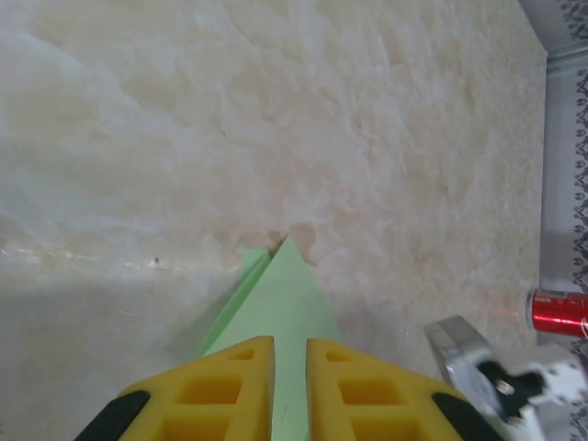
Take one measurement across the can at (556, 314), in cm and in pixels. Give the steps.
Actual span ≈ 6.2 cm
Edge pixels: (555, 332), (559, 291)
Apparent span = √((559 − 555)² + (332 − 291)²) = 41 px
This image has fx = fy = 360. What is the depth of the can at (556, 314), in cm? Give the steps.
Distance from the camera = focal length × actual span ÷ apparent span = 360 × 6.2 ÷ 41 = 54.4 cm
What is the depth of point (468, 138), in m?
0.411
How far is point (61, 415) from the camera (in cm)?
13.9
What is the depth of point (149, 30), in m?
0.164
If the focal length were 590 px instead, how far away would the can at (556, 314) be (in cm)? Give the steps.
Distance from the camera = focal length × actual span ÷ apparent span = 590 × 6.2 ÷ 41 = 89.2 cm
